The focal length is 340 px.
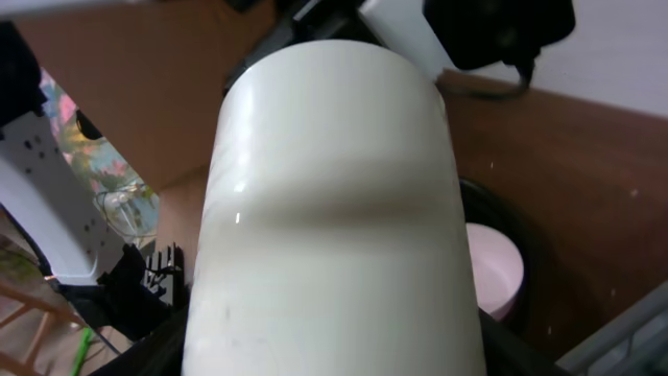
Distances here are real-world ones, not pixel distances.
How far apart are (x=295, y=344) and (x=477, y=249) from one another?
1.225 feet

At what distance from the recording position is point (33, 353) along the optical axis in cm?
178.4

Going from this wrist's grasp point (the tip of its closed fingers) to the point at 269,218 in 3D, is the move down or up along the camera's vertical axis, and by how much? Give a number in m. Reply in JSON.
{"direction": "up", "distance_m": 0.028}

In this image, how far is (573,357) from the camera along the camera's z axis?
0.21 m

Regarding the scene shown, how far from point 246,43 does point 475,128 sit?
0.57 metres

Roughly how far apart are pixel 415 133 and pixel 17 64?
1.223ft

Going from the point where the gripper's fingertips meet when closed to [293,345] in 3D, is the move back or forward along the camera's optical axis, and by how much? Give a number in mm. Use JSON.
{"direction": "back", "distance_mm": 34}

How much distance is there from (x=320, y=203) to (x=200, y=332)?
0.04 meters

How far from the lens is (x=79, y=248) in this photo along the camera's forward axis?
14.41 inches

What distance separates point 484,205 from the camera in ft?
1.50

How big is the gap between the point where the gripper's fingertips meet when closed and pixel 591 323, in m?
0.34

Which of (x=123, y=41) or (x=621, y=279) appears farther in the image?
(x=123, y=41)

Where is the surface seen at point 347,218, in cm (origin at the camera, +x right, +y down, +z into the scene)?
(0.3, 0.7, 7.1)

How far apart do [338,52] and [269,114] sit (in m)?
0.03

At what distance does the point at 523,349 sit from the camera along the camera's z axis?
2.48 inches

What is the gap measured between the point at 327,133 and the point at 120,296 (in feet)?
1.49

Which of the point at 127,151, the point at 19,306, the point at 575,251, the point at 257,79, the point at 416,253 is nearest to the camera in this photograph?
the point at 416,253

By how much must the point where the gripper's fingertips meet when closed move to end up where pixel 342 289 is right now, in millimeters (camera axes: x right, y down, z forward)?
(2, -15, -30)

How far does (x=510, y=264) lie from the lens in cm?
34.9

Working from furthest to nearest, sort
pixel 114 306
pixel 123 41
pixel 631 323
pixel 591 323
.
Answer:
pixel 123 41
pixel 114 306
pixel 591 323
pixel 631 323

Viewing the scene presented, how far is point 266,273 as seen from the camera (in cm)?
6.8

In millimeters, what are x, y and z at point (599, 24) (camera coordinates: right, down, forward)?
(388, -235, 484)

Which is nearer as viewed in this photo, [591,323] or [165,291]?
[591,323]

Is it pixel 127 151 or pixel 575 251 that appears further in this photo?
pixel 127 151

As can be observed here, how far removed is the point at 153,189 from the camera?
935mm

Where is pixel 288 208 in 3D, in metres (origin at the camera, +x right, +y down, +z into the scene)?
(-0.009, 0.004, 0.072)

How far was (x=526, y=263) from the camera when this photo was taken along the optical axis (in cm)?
37.8
